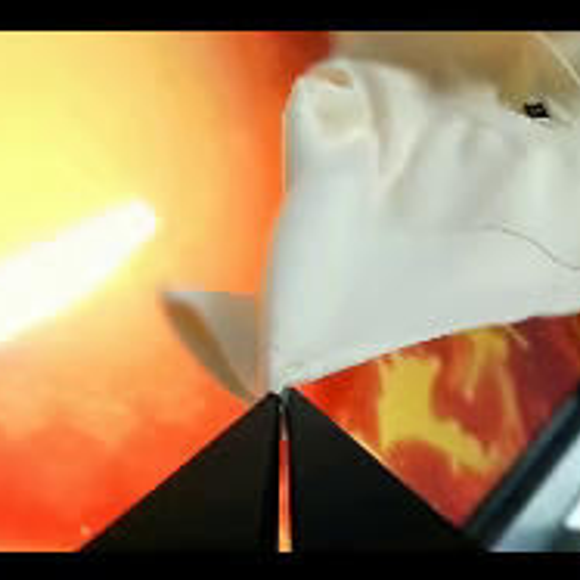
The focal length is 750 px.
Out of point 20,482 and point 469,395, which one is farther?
point 469,395

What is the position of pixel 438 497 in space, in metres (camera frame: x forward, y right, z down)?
(0.712, 0.143, 0.199)

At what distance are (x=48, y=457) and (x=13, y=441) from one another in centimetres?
2.6

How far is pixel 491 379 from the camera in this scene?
0.790 m

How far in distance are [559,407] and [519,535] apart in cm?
16.0

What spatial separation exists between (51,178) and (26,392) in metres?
0.168

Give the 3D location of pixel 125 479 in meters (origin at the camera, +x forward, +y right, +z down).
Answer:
(0.556, -0.124, 0.142)

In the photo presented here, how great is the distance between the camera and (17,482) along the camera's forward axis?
515mm

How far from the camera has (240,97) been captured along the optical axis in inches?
27.33

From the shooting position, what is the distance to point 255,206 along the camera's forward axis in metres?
0.672

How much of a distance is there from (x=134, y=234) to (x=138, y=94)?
12.6 cm

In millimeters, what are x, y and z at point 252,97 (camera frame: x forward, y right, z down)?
(701, -35, -180)

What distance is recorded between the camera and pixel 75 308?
569mm

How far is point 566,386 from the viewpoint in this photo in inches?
33.33

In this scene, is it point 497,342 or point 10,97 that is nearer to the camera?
point 10,97

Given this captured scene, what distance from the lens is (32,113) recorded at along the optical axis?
0.584 m

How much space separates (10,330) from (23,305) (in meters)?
0.021

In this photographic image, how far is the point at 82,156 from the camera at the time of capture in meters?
0.598

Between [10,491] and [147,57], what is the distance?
386 millimetres

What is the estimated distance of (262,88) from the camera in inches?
27.94

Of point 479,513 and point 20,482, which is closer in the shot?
point 20,482
